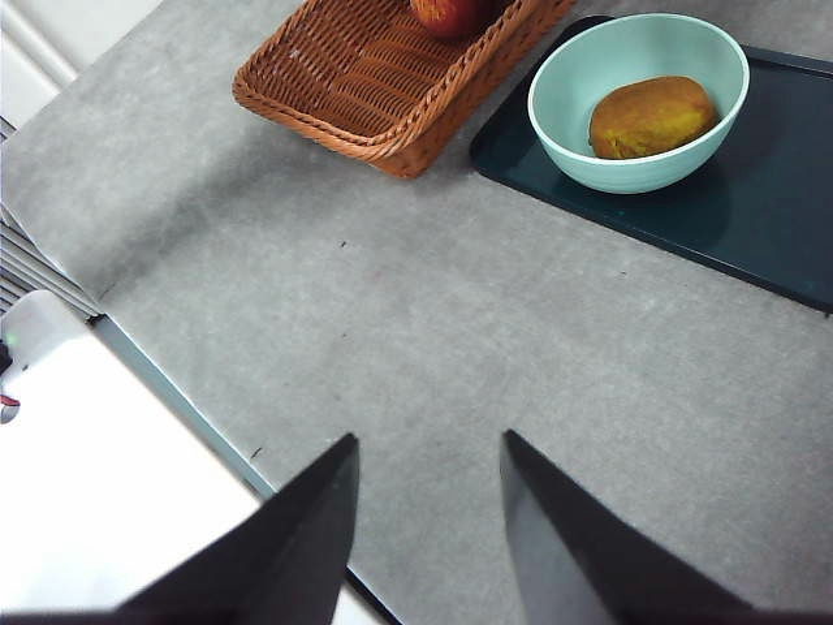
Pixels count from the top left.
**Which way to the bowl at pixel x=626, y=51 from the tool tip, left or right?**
Right

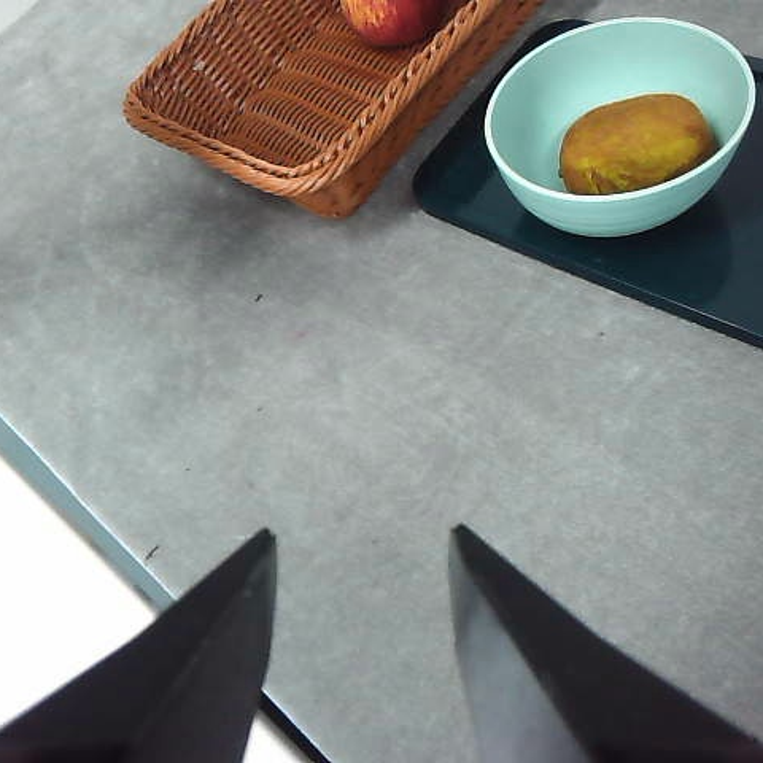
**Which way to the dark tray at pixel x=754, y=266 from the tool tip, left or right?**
Right

